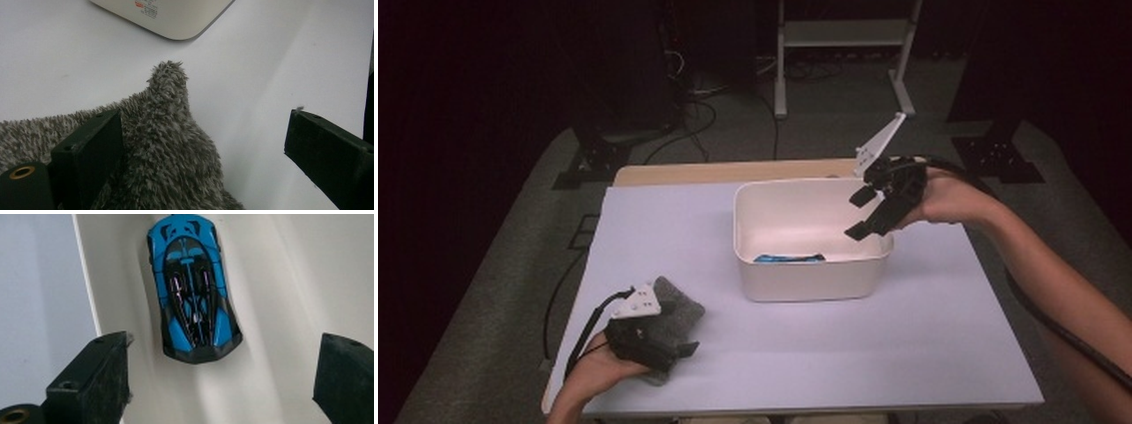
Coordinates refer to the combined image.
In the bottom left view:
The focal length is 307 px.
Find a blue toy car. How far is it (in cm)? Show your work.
Position in the image: (191, 296)
Opposite edges: (157, 292), (225, 282)
Span in pixels = √((225 − 157)² + (292 − 282)²) = 69 px
Real span ≈ 6.2 cm
Depth = focal length × real span / span in pixels = 307 × 6.2 / 69 = 27.6 cm
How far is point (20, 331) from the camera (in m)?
0.296
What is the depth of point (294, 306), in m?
0.303
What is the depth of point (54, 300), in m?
0.303
